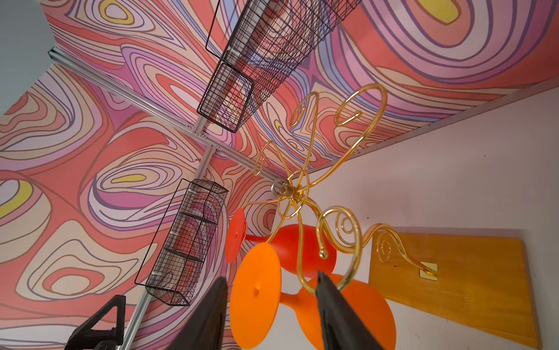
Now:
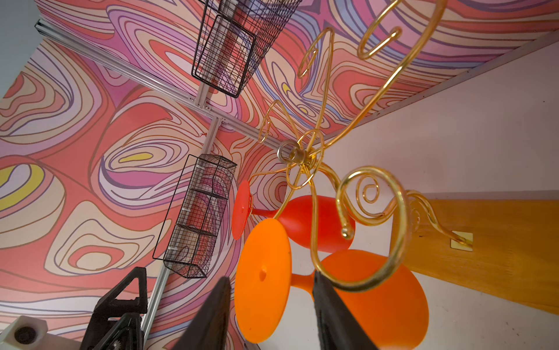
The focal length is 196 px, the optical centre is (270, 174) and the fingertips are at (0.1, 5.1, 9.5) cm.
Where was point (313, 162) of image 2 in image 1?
[300, 197]
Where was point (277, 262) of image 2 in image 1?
[269, 280]
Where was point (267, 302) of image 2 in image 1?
[260, 315]
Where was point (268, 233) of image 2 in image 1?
[262, 255]
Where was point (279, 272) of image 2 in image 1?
[271, 289]
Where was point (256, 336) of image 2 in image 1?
[249, 344]
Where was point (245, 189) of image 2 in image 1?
[240, 215]
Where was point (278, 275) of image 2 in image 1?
[270, 292]
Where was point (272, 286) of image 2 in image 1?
[264, 302]
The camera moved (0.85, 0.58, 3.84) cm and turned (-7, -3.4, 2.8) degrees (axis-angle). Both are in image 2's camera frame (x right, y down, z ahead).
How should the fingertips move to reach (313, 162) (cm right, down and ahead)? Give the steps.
Same point in image 1: (300, 197)
Lens distortion: small
Without the rotation = (300, 197) rotated by (7, 3.4, -2.8) degrees = (312, 171)
Parallax in y = 171 - 162 = 9 px, too small to triangulate
Depth by eye ≈ 18.5 cm
Right of the camera = (x - centre x) * depth / focal length = (313 - 270) * 18.5 / 196 = 4.1 cm
Down from the camera = (y - centre y) * depth / focal length = (162 - 174) * 18.5 / 196 = -1.1 cm
Offset = (right, down, depth) - fingertips = (4.1, -1.1, 18.5) - (0.1, 5.1, 9.5) = (4.0, -6.2, 9.0) cm
Between the fingers? no
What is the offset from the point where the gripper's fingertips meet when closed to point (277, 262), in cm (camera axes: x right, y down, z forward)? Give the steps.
Same point in image 1: (269, 280)
Lens distortion: small, but non-square pixels can throw off triangulation
Depth by eye ≈ 13.7 cm
Right of the camera ≈ 0.5 cm
Down from the camera ≈ 5.7 cm
Offset = (right, down, depth) - fingertips = (0.5, 5.7, 13.7) - (0.1, 5.1, 9.5) = (0.4, 0.6, 4.2) cm
Between the fingers? no
